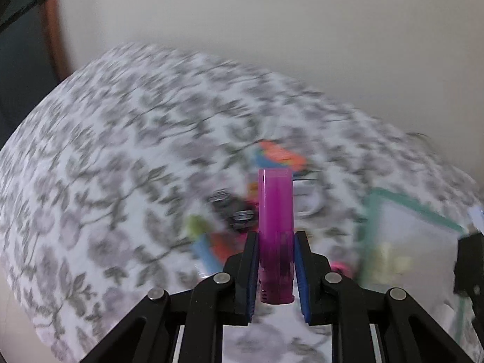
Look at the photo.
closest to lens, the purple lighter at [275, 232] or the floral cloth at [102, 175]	the purple lighter
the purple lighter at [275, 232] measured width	1.9 cm
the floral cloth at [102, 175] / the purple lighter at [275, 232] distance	29.7 cm
